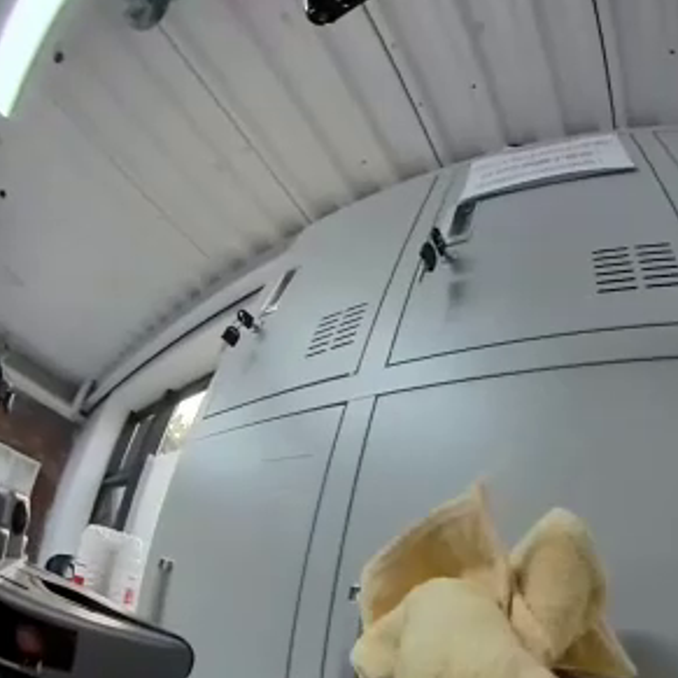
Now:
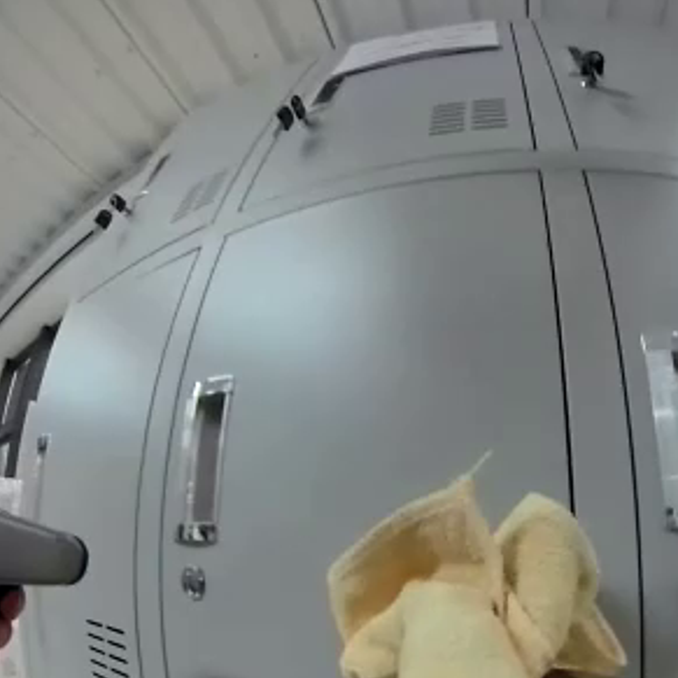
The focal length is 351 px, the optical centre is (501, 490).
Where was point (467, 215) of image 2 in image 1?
[669, 418]
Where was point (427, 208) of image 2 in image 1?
[620, 403]
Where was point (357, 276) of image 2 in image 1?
[548, 491]
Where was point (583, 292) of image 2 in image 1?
out of view
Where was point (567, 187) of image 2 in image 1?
out of view
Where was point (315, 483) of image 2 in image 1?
out of view
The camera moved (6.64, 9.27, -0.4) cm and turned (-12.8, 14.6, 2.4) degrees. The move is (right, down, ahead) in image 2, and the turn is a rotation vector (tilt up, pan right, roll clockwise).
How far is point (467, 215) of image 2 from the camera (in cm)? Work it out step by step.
In image 1: (669, 418)
Lens distortion: too large to triangulate
Depth ≈ 19.4 cm
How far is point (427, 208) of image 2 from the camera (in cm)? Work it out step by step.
In image 1: (620, 403)
Lens distortion: too large to triangulate
Depth ≈ 19.8 cm
